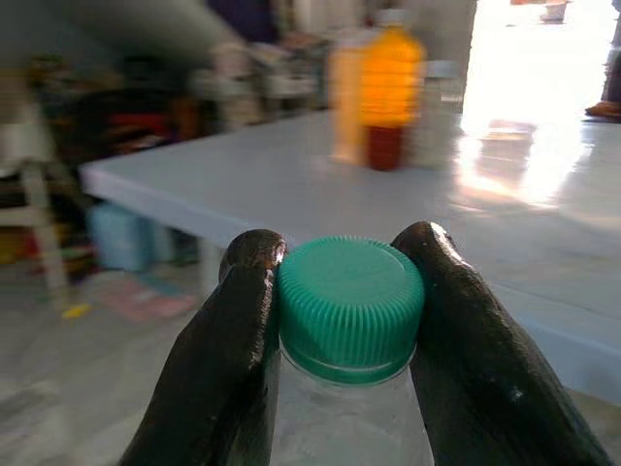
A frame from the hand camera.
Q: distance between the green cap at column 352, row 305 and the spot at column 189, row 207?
43.5 centimetres
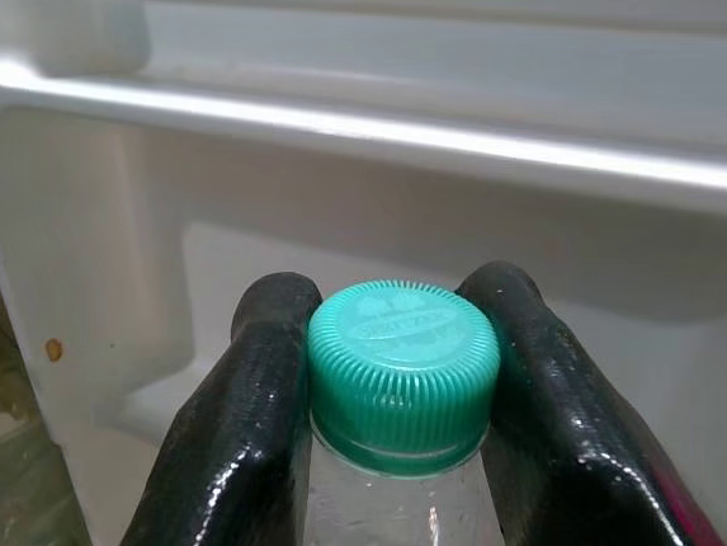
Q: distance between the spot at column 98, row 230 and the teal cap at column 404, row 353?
27.3 centimetres
